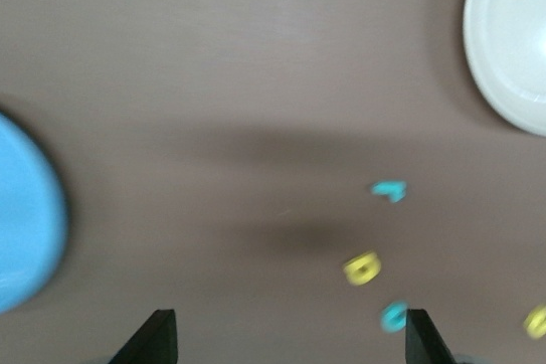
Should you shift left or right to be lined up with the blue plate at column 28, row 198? Left
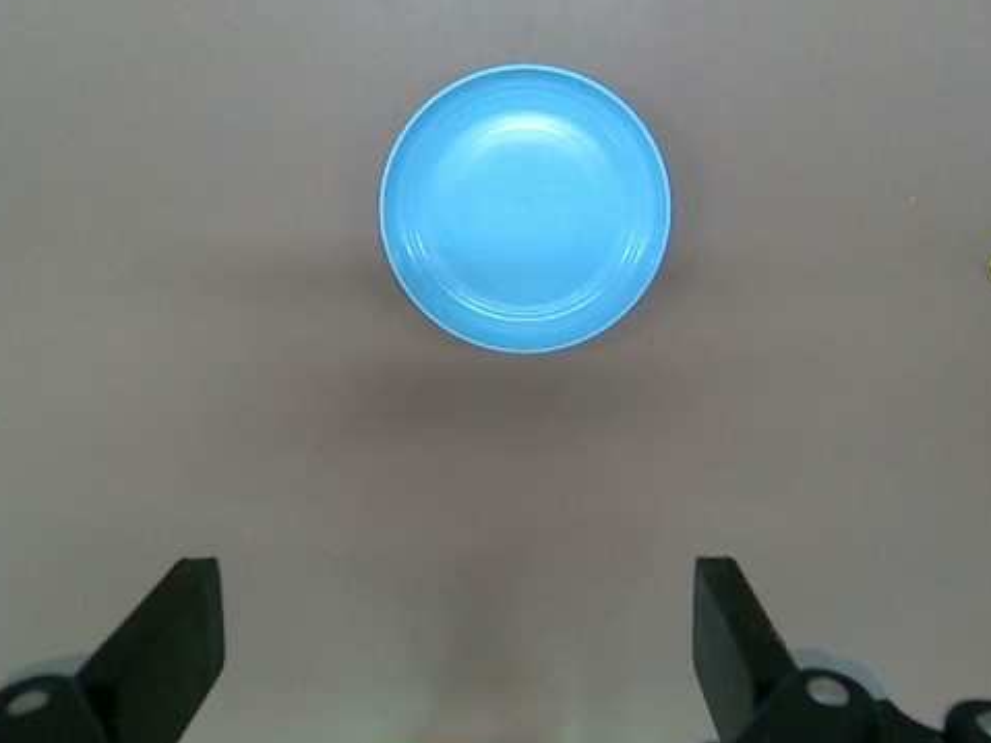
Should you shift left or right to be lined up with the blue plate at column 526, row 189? Right
